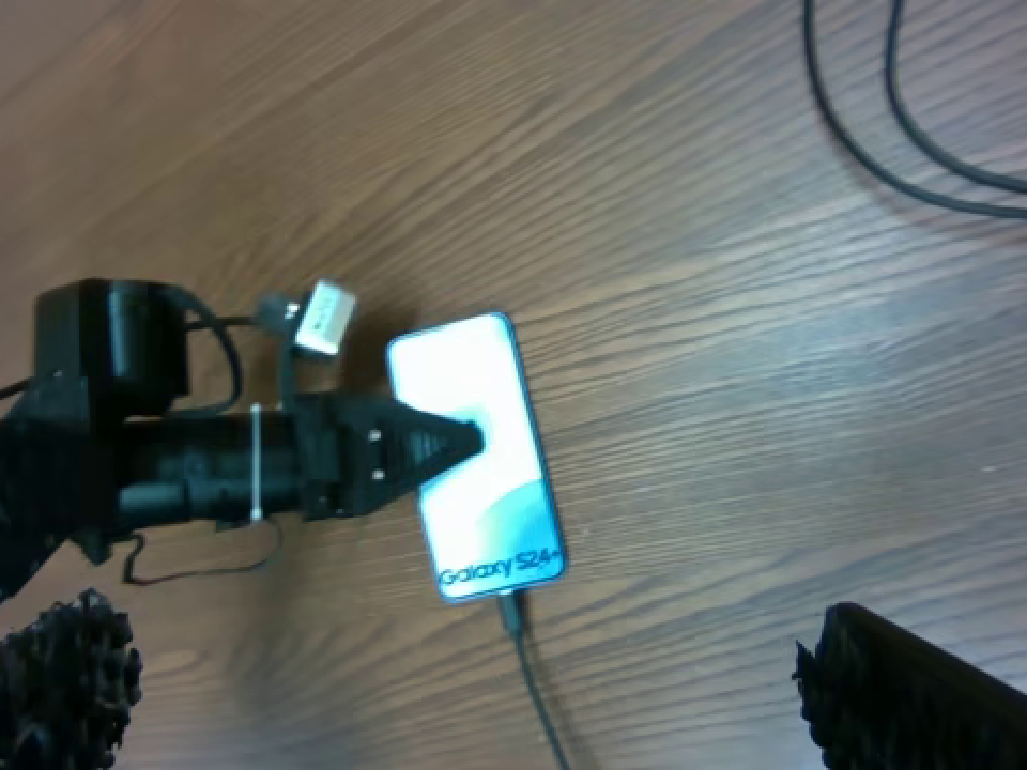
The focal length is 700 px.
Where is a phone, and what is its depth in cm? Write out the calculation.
Location: (486, 510)
Opposite edges: (445, 325), (505, 588)
Size in pixels = sqrt((505 - 445)**2 + (588 - 325)**2) = 270 px
Real size ~ 16.0 cm
Depth = focal length * real size / size in pixels = 700 * 16.0 / 270 = 41.5 cm
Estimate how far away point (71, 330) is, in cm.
32.1
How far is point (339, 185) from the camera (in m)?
0.478
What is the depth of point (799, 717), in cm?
34.6
